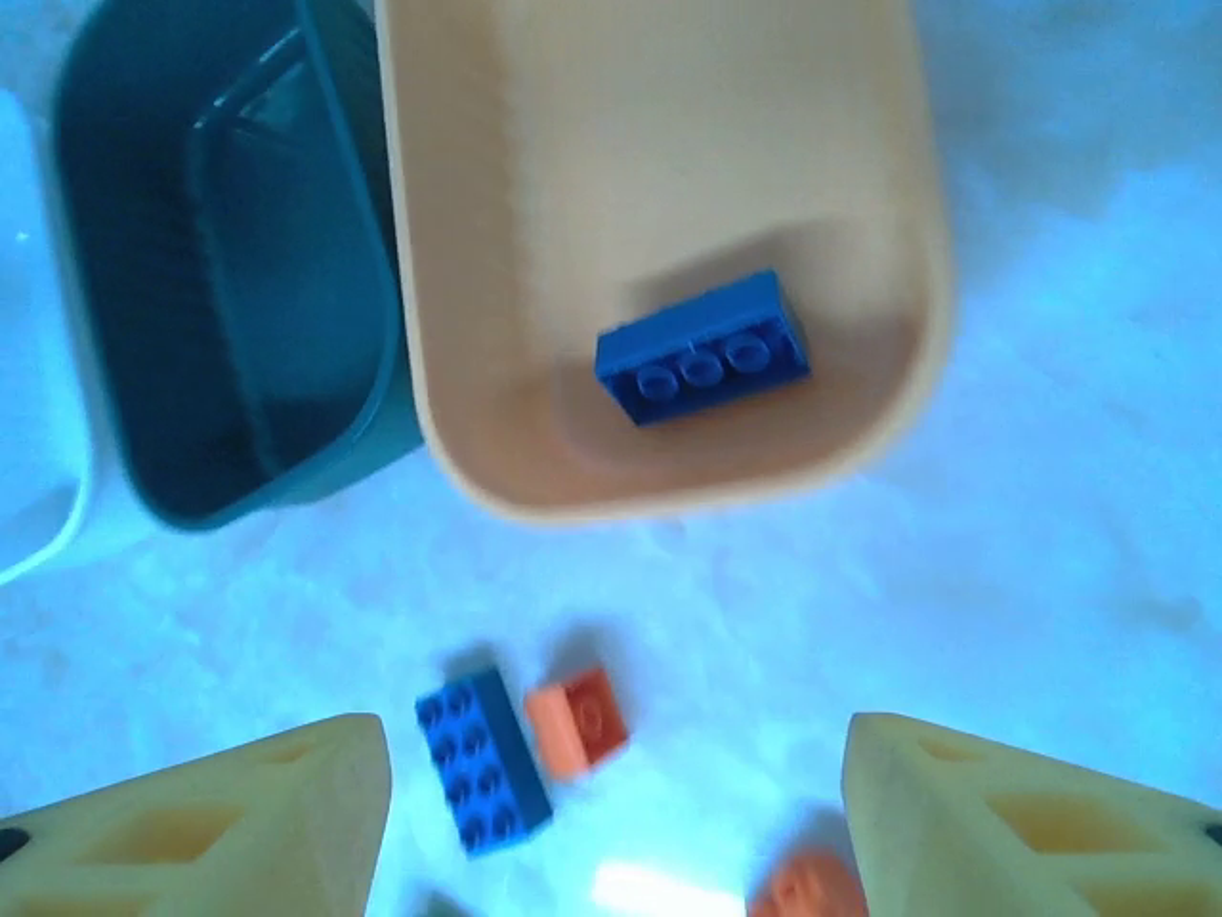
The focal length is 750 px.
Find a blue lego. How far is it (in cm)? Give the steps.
Pixel: (722, 344)
Edges: (603, 384), (793, 321)
Size in pixels = √((793 − 603)² + (384 − 321)²) = 200 px
Real size ≈ 6.4 cm
Depth = focal length × real size / size in pixels = 750 × 6.4 / 200 = 24.0 cm
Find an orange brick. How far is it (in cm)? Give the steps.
Pixel: (575, 715)
Edges: (562, 682), (592, 767)
Size in pixels = √((592 − 562)² + (767 − 682)²) = 90 px
Real size ≈ 3.1 cm
Depth = focal length × real size / size in pixels = 750 × 3.1 / 90 = 25.8 cm
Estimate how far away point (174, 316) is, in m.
0.361
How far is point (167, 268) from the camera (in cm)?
36.7
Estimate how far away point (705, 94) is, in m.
0.268
